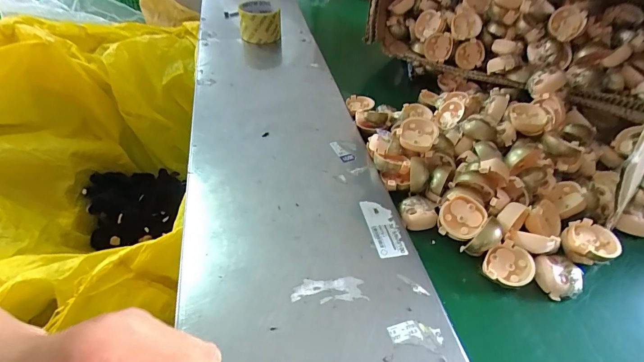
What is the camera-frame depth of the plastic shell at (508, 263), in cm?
37.9
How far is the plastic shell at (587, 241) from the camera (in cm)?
39.0
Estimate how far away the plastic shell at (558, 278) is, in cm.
37.9
